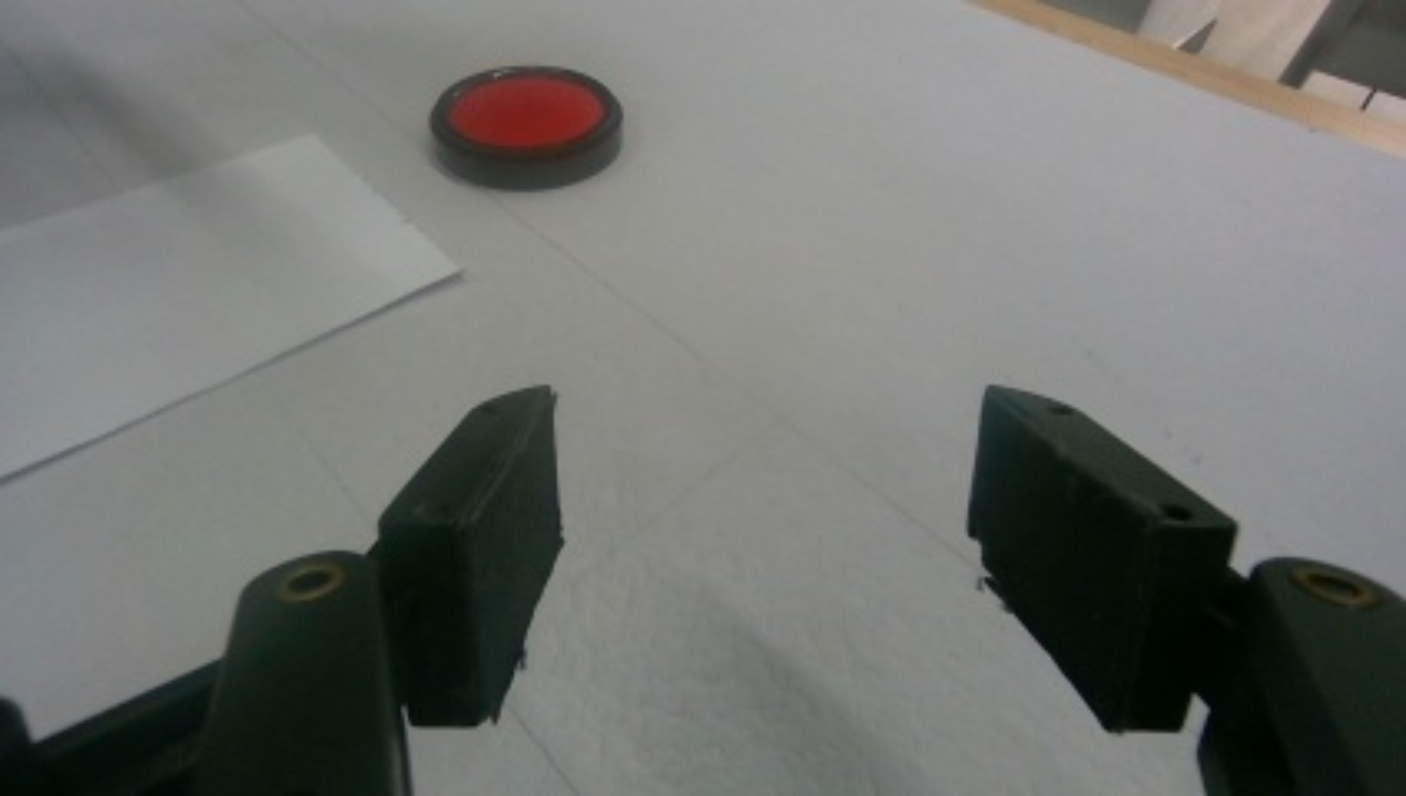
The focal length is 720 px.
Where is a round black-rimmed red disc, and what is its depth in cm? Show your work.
Location: (525, 121)
Endpoints: (432, 127), (618, 127)
Span in pixels = 618 - 432 = 186 px
Actual span ≈ 6.5 cm
Depth = focal length × actual span / span in pixels = 720 × 6.5 / 186 = 25.2 cm
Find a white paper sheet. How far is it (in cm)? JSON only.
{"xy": [177, 280], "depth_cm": 20.9}
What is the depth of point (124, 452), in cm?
16.9
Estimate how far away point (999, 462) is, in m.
0.090
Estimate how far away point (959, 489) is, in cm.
17.4
